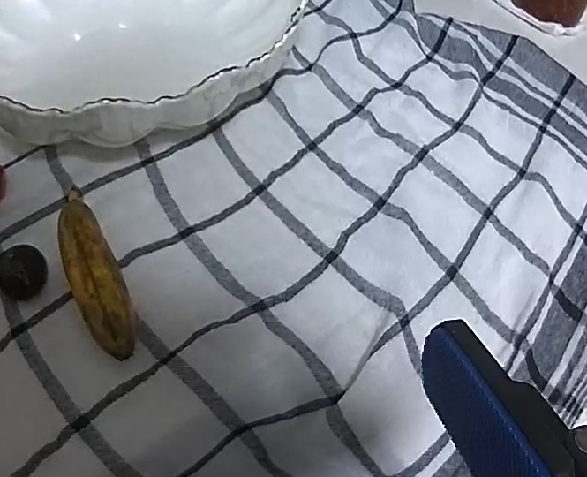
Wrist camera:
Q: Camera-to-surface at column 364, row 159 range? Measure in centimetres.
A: 35 cm
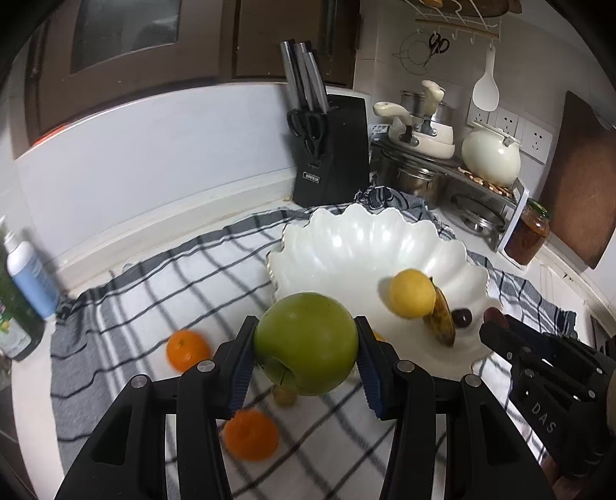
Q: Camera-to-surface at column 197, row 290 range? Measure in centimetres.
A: 29 cm
